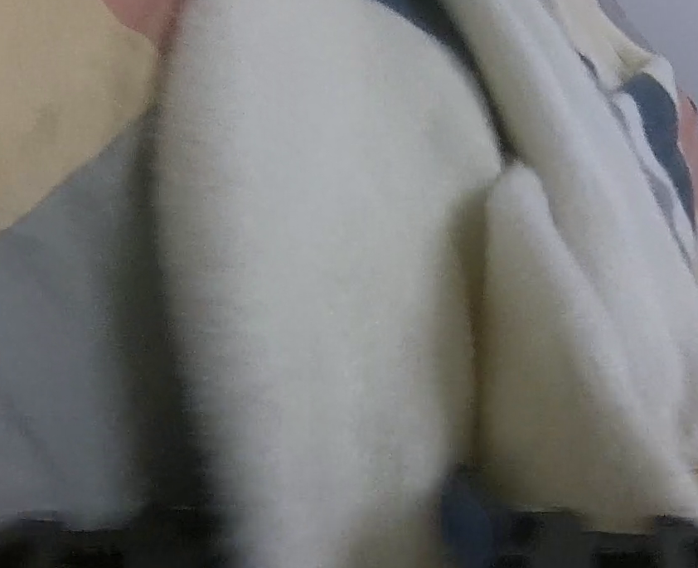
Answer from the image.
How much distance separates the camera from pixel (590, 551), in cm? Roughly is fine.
I'd say 8 centimetres.

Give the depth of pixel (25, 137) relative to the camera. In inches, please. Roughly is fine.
Estimated at 6 inches.

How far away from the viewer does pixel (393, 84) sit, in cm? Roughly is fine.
Close to 21 centimetres.

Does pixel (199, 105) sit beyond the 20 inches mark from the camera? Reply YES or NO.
NO

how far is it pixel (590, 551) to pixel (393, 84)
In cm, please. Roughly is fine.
~17 centimetres

